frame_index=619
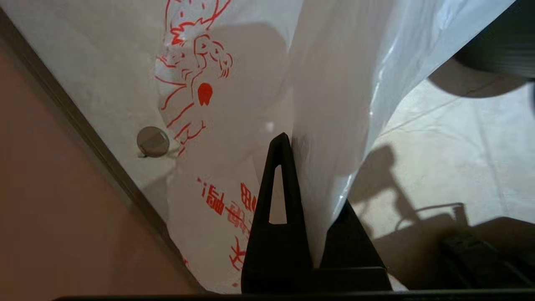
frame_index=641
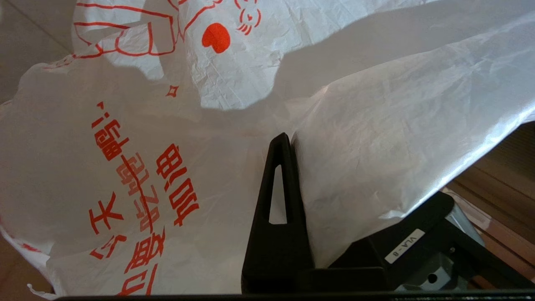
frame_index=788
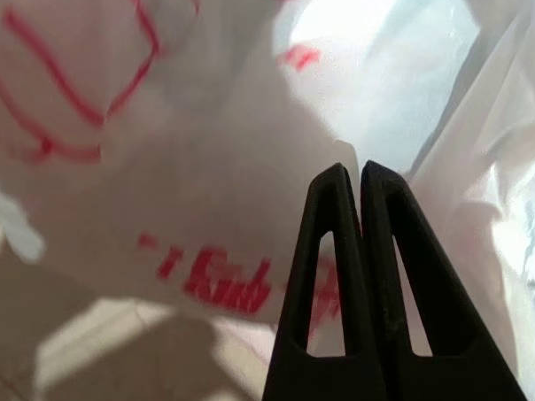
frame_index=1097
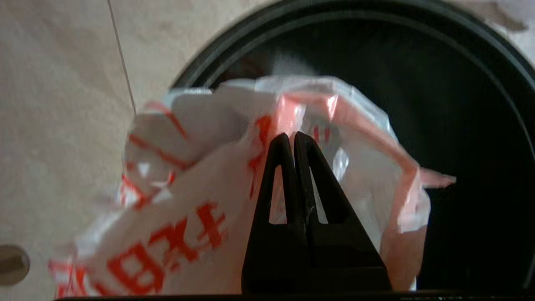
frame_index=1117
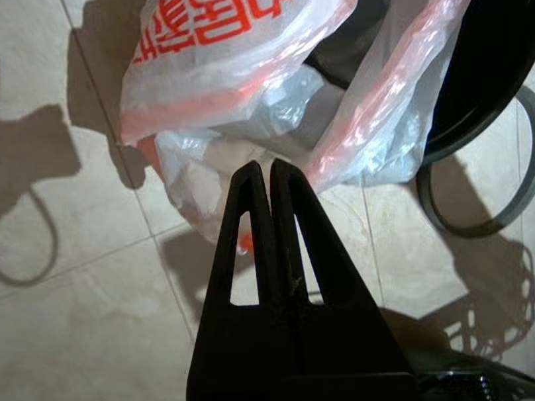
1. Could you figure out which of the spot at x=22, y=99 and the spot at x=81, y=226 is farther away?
the spot at x=81, y=226
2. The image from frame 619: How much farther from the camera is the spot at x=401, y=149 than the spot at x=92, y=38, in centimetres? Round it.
8 cm
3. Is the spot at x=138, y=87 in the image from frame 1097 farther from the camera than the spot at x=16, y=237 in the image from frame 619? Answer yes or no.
yes
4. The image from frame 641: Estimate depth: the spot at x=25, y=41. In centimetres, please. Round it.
51 cm
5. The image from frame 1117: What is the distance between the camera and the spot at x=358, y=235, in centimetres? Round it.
67 cm
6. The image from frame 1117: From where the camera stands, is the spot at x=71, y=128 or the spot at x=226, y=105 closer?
the spot at x=226, y=105
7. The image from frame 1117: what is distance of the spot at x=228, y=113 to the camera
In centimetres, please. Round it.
24 cm
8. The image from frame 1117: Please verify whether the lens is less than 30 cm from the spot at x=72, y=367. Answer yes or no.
no
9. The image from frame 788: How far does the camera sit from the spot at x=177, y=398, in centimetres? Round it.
50 cm
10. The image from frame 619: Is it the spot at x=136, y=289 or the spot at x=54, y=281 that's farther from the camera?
the spot at x=136, y=289
